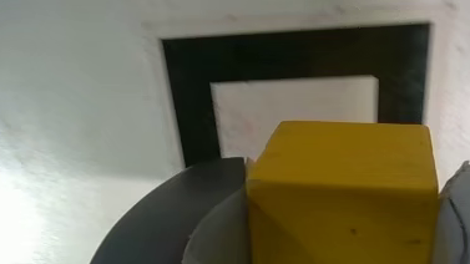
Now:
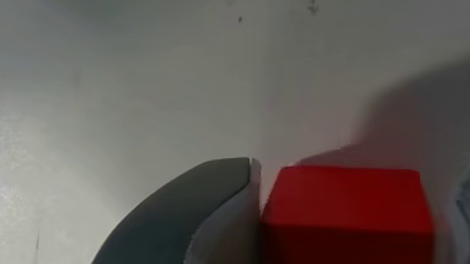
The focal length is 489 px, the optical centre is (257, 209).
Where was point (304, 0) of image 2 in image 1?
out of view
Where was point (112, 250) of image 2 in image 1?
on the gripper
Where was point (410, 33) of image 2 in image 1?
out of view
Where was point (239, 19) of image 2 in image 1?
out of view
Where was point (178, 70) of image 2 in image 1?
out of view
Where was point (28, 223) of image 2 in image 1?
out of view
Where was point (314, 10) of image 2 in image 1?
out of view
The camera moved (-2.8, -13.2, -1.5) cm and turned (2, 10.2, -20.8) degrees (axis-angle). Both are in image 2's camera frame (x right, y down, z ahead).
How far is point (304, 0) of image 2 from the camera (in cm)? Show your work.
Match in image 1: out of view, so can't triangulate
Depth by eye ≈ 13.0 cm
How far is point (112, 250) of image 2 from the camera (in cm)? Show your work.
Match in image 1: it moves with the camera, so can't triangulate
Depth by eye ≈ 8.9 cm
